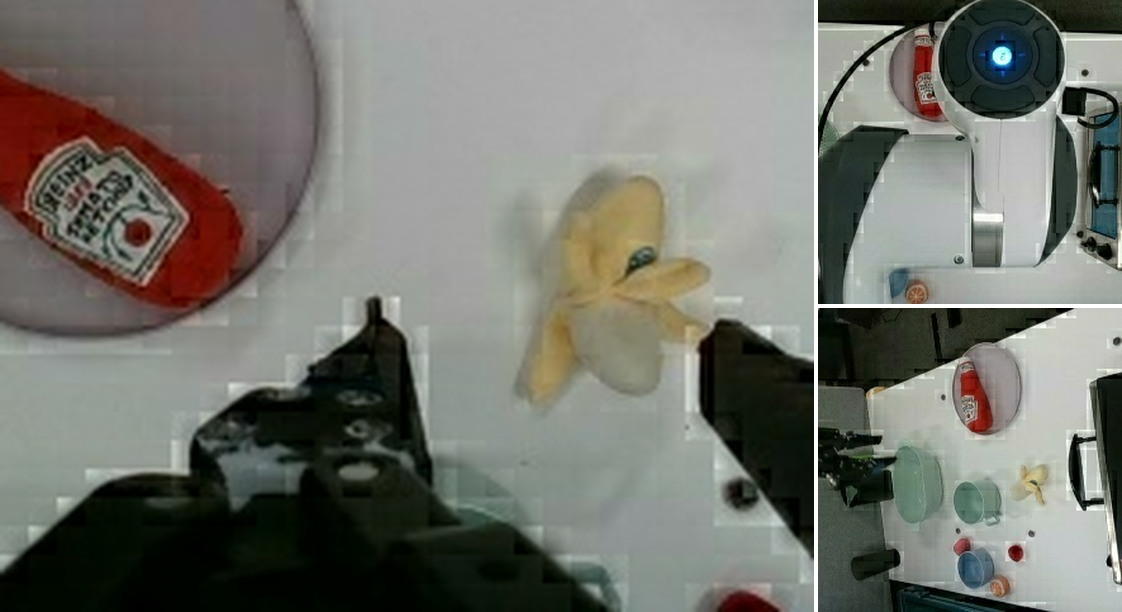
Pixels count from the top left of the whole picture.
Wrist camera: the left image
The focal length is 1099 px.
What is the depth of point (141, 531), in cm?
9.8
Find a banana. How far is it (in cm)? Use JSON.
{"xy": [608, 291], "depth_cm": 58.6}
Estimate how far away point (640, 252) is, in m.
0.587
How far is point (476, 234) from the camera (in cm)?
58.6
